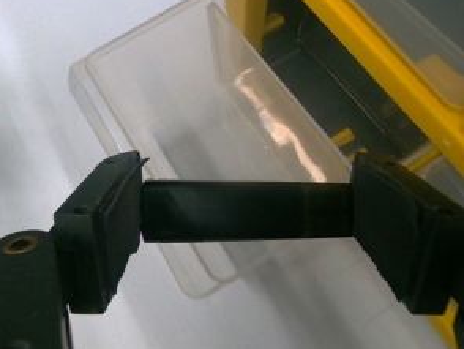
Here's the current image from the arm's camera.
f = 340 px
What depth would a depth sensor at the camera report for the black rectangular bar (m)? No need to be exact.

Around 0.09 metres.

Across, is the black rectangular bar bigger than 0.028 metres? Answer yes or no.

No.

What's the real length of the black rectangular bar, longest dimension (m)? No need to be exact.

Around 0.06 metres.

